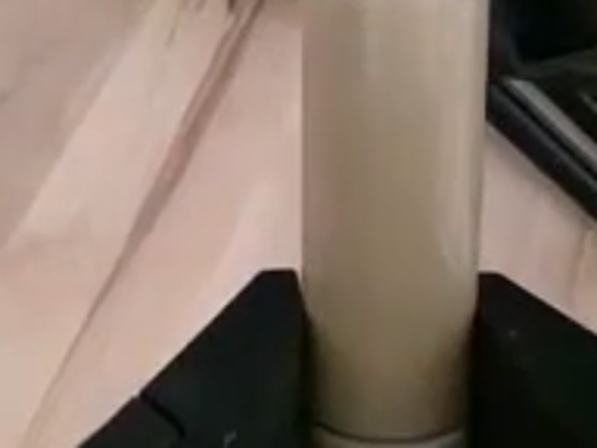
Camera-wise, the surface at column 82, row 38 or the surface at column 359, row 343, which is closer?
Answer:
the surface at column 359, row 343
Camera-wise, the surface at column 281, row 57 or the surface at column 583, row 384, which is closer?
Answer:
the surface at column 583, row 384
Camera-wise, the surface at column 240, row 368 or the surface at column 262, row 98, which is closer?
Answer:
the surface at column 240, row 368
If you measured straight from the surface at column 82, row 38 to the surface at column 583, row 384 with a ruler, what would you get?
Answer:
16.4 inches
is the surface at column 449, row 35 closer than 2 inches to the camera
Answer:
no
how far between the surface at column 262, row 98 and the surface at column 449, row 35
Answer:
17.2 inches
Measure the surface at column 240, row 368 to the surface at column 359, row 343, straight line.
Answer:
0.6 inches
